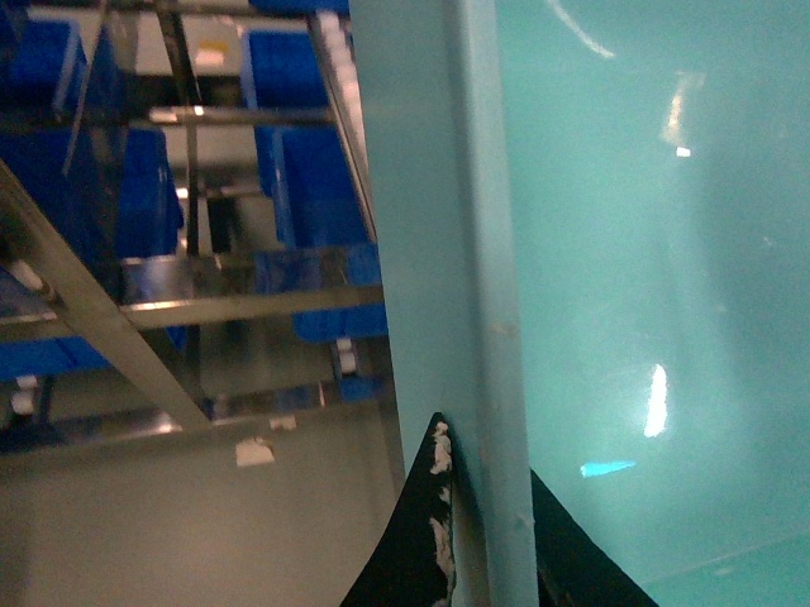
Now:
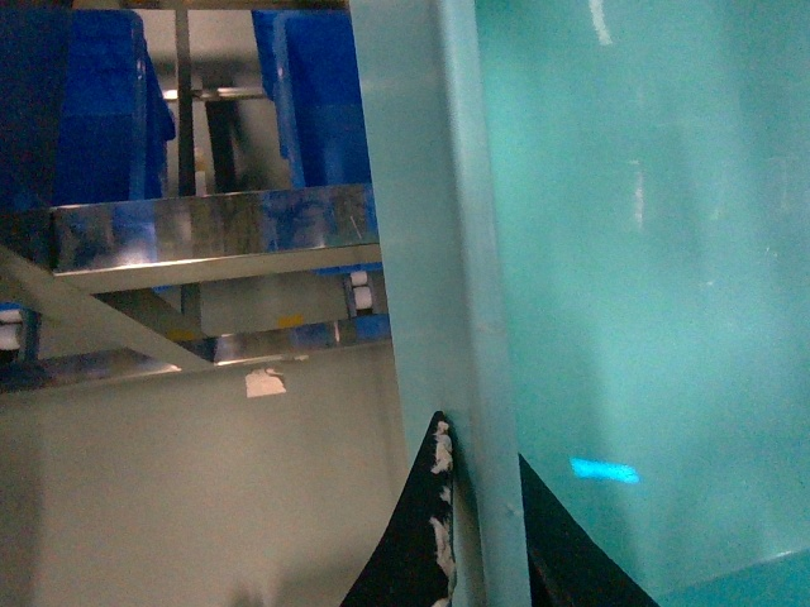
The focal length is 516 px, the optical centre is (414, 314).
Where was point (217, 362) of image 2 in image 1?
[214, 421]
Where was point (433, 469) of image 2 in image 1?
on the gripper
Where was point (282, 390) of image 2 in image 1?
[271, 458]
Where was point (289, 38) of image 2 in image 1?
[285, 148]
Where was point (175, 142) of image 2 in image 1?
[184, 230]
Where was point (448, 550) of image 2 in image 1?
on the gripper
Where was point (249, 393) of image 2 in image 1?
[239, 463]
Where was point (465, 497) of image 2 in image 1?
on the gripper
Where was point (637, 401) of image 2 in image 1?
[548, 350]
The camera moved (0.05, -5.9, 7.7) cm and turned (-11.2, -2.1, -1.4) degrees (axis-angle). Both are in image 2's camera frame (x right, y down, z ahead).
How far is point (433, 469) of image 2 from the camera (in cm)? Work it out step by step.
Same point in image 1: it moves with the camera, so can't triangulate
Depth ~ 7.5 cm
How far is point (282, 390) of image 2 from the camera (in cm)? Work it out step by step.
Same point in image 1: (271, 458)
Lens distortion: small
Corrected for the turn = (271, 458) rotated by (11.2, 2.1, 1.4) degrees = (293, 350)
Shift in y = 350 - 390 = -40 px
Pixels from centre = 350 - 314 = 36 px
Depth = (focal length * move down - pixels from centre * move ahead) / shift = (516 * (-5.9) - 36 * 7.7) / (-40) = (-3044.4 - 277.2) / (-40) = -3321.6 / (-40) = 83.0 cm
